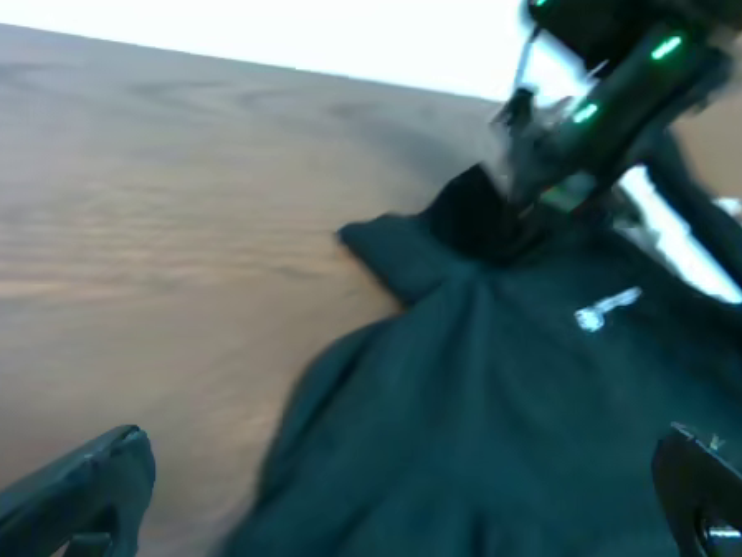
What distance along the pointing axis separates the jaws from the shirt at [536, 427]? That'd be 190 mm.
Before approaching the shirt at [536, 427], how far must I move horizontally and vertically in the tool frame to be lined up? You'd move 84 mm to the right and 173 mm down.
